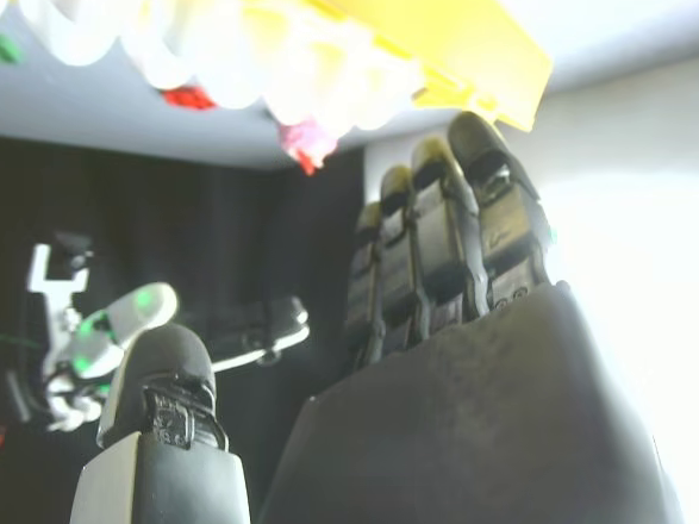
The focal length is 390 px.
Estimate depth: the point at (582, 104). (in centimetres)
35.3 centimetres
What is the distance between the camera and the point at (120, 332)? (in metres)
0.289 metres
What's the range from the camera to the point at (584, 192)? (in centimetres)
34.8 centimetres
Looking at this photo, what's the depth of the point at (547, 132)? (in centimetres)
37.8 centimetres
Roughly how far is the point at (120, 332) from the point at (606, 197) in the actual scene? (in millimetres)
408 millimetres
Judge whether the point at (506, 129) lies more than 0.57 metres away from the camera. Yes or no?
No
